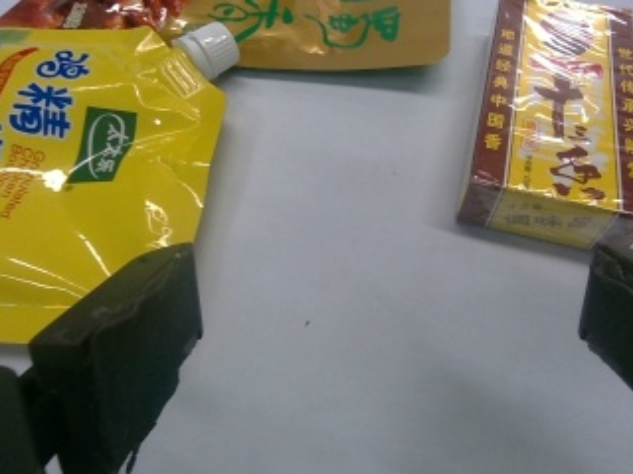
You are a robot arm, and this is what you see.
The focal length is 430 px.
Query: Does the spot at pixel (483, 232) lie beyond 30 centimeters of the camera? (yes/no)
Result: No
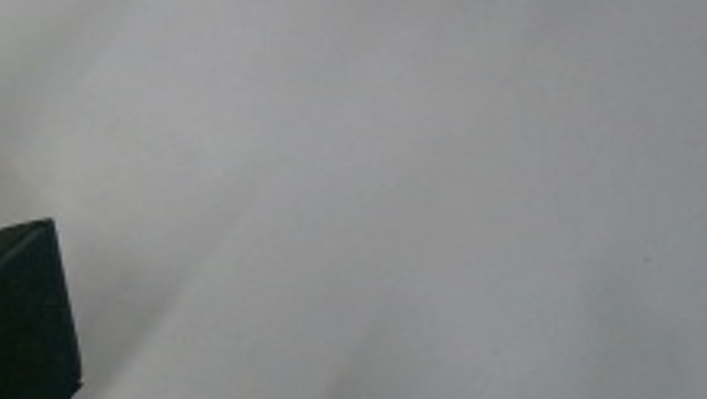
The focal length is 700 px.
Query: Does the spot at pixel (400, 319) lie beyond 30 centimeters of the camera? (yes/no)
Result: No
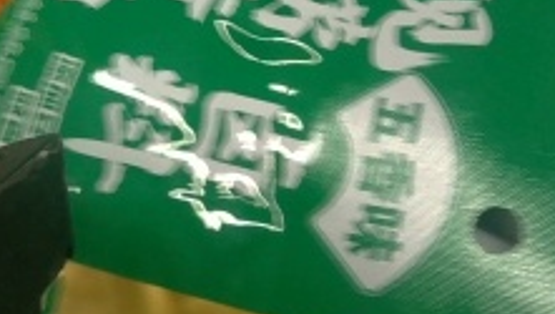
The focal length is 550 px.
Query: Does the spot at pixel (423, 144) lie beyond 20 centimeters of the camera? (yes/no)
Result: No
